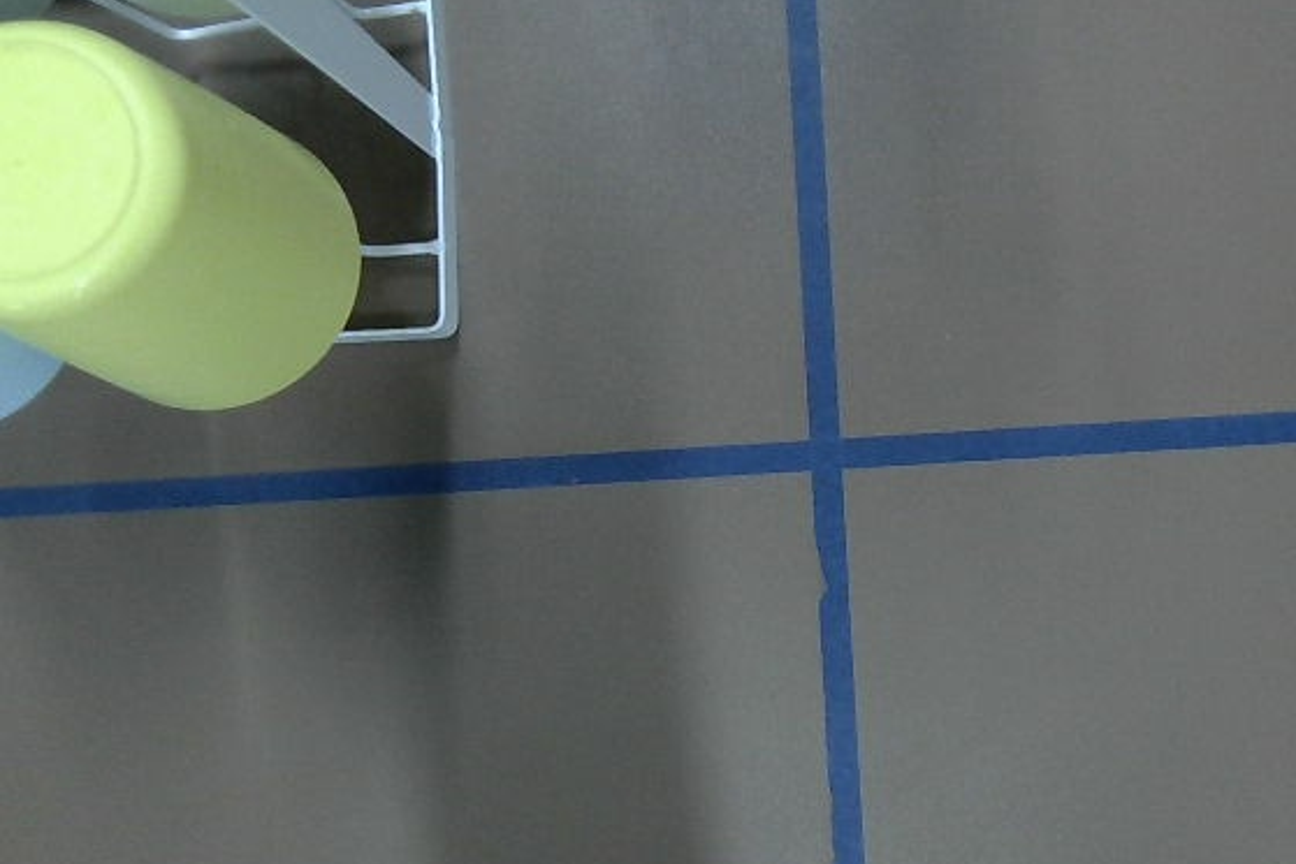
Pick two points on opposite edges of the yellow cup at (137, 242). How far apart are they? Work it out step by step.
Actual size ≈ 6.3 cm
Edges: (77, 364), (213, 92)
Size in the image = sqrt((213 - 77)^2 + (364 - 92)^2) = 304 px
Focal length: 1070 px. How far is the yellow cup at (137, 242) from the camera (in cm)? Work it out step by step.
Distance from the camera = focal length * actual size / size in the image = 1070 * 6.3 / 304 = 22.2 cm
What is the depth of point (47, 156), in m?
0.20
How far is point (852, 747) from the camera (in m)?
0.34
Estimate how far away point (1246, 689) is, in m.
0.33
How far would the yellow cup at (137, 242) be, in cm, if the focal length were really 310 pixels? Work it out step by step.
Distance from the camera = focal length * actual size / size in the image = 310 * 6.3 / 304 = 6.4 cm
